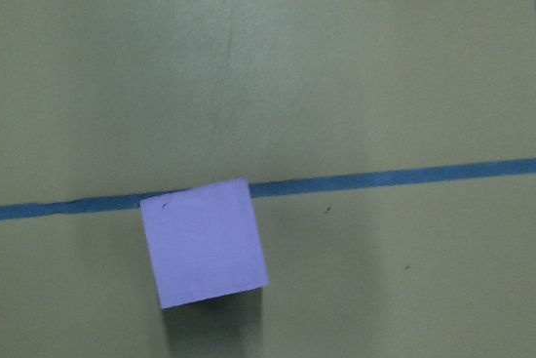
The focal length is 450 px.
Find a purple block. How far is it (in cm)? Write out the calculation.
Position in the image: (206, 251)
Endpoints: (192, 189), (215, 297)
Size in the image = √((215 - 192)² + (297 - 189)²) = 110 px
Physical size ≈ 5.9 cm
Depth = focal length × physical size / size in the image = 450 × 5.9 / 110 = 24.1 cm
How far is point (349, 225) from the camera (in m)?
0.300
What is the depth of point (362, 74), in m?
0.306
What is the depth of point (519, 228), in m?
0.298
